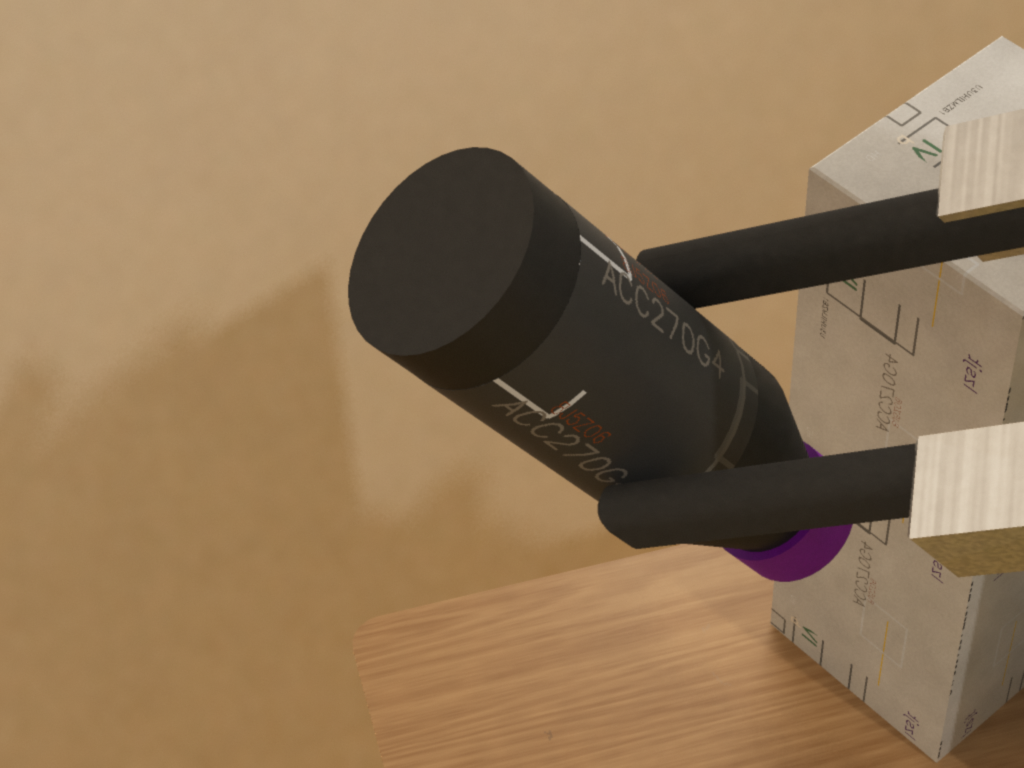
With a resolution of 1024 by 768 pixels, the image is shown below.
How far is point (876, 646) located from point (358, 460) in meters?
0.47

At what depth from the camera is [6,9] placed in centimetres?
82.8

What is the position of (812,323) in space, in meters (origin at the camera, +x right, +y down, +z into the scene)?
(0.081, -0.016, 0.624)

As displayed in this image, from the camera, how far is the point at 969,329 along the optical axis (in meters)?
0.57

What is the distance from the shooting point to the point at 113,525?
1046mm

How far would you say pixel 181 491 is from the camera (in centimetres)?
105.8

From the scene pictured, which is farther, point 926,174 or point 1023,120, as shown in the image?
point 926,174

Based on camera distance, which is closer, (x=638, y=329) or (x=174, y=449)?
(x=638, y=329)

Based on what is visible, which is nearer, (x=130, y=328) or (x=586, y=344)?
(x=586, y=344)

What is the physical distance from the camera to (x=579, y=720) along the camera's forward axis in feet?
2.35

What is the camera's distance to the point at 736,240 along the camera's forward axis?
0.47 metres

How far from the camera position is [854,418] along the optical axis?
0.63 metres

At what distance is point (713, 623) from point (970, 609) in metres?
0.12

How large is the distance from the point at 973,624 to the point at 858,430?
0.07m

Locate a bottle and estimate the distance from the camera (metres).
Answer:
(568,343), 0.429 metres

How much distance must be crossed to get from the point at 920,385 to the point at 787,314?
0.66 meters

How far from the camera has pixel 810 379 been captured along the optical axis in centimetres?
64.0

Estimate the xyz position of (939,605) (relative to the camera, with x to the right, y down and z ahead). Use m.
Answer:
(0.120, 0.062, 0.651)
